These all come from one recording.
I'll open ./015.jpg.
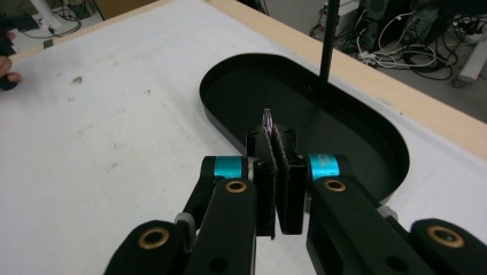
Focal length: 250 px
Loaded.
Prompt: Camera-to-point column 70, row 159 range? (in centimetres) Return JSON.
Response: {"value_cm": 34.1}

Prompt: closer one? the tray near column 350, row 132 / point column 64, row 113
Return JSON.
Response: {"value": "tray near column 350, row 132"}

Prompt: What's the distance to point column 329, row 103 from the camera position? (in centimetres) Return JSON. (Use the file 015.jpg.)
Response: {"value_cm": 35.8}

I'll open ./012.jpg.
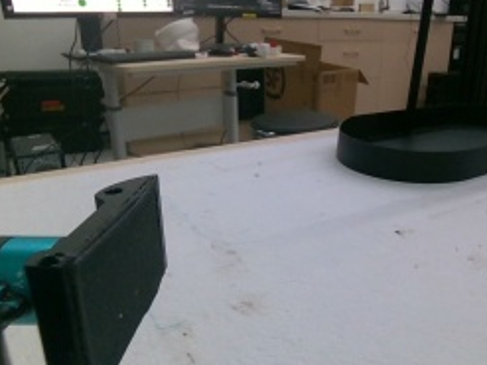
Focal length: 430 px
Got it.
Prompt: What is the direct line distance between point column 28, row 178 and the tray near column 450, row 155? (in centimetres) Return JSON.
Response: {"value_cm": 41.3}

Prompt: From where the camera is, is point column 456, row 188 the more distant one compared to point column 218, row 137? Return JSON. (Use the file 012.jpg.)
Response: {"value": false}

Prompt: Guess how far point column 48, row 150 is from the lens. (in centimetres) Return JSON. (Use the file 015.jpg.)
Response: {"value_cm": 35.6}

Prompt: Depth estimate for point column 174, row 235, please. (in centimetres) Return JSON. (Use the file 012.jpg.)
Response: {"value_cm": 31.4}

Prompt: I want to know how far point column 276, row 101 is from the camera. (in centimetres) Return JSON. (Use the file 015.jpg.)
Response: {"value_cm": 37.7}

